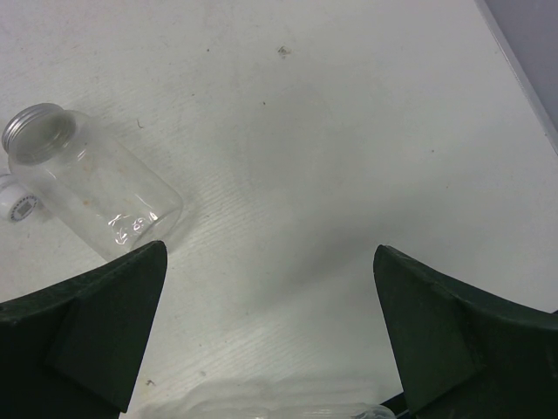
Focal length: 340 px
**Relative to the gripper in the camera image, which side does the bottle seen at (85, 178) occupy, right or left?**
left

**Is the bottle seen at (85, 178) neither left of the centre nor in the exact middle of the photo?**
no

